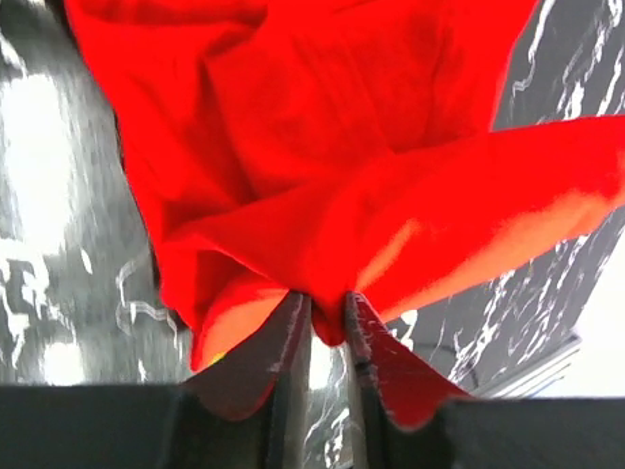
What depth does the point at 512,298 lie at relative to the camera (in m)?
0.556

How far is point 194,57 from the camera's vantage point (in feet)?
0.707

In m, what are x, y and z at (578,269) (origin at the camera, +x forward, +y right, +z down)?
(0.632, 0.325, 0.043)

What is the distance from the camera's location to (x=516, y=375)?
700 mm

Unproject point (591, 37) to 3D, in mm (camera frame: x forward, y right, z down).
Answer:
(389, 212, -150)

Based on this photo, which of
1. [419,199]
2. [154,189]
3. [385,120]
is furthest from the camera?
[385,120]

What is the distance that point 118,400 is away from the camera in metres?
0.036

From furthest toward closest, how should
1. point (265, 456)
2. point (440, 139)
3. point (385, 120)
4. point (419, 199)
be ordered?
1. point (440, 139)
2. point (385, 120)
3. point (419, 199)
4. point (265, 456)

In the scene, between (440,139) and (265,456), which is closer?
(265,456)

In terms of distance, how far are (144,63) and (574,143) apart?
17.3 cm

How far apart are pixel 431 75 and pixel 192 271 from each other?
0.548 ft

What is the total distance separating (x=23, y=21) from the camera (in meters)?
0.181

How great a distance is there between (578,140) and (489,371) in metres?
0.476

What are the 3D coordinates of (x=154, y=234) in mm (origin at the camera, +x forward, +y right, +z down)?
(243, -72, 0)

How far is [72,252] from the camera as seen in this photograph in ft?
0.773

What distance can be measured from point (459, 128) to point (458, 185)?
5.48 inches

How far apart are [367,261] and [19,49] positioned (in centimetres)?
14.1

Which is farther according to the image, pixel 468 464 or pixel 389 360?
pixel 389 360

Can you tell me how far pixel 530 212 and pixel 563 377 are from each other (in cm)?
77.1

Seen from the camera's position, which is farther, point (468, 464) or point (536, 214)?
point (536, 214)

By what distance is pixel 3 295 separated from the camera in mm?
228

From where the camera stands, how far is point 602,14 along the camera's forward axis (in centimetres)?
38.2

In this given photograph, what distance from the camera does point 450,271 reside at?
0.592 feet
